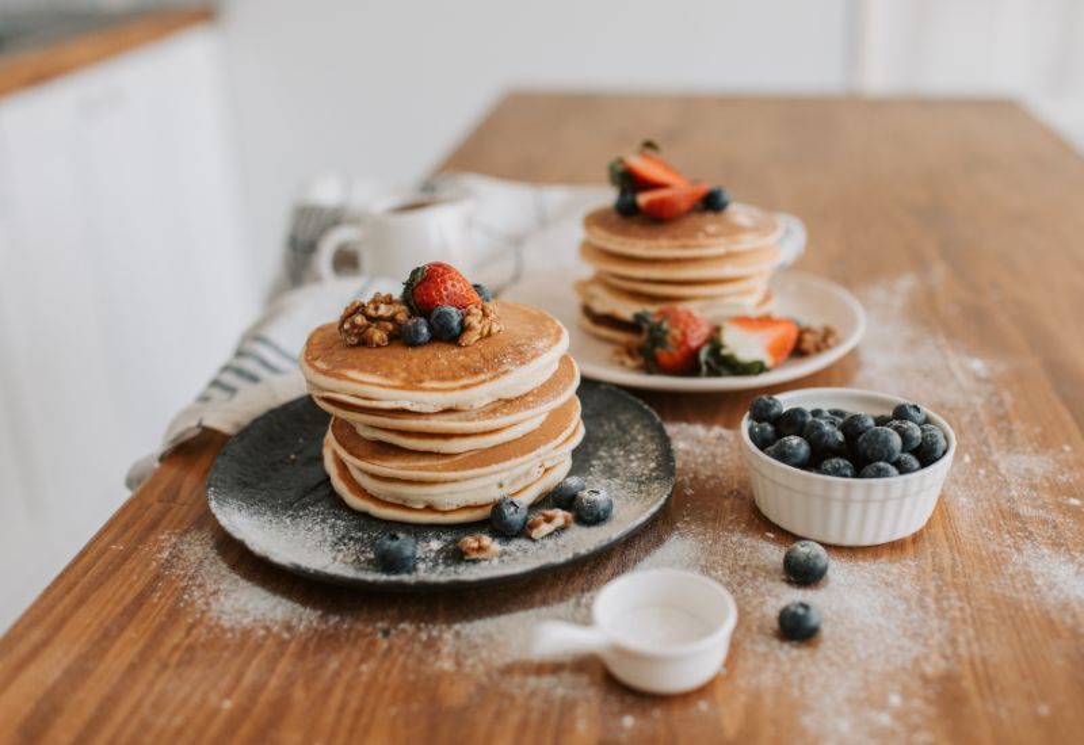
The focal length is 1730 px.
Prompt: Is the gray ceramic plate located at (342, 537) farther from the camera than the striped kitchen towel located at (305, 308), or is it the other way around? Return JSON.
Response: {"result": "striped kitchen towel"}

Prompt: I want to know how far the striped kitchen towel located at (305, 308) is from the white plate located at (789, 304). I need it in mm. Return JSON.
Response: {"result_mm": 286}

Prompt: What would you say the width of the white ramekin bowl located at (844, 496) is (mm)? Return JSON.
Response: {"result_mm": 83}

Prompt: I need the length of the golden brown pancake located at (439, 363). I need it in mm. Return JSON.
Response: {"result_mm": 117}

Prompt: What is the longest measurement of the gray ceramic plate located at (342, 537) (mm)? Return JSON.
Response: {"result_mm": 209}

Prompt: Which of the white ramekin bowl located at (844, 496) and the white plate located at (789, 304) is at the greater distance from the camera? Return JSON.
Response: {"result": "white plate"}

Prompt: How long is the white plate located at (789, 304), measured along its longest visible side (mm)? Return JSON.
Response: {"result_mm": 214}

Prompt: From the white ramekin bowl located at (844, 496), how far is the golden brown pancake located at (439, 363) (mm)? Return JSON.
Response: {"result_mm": 187}

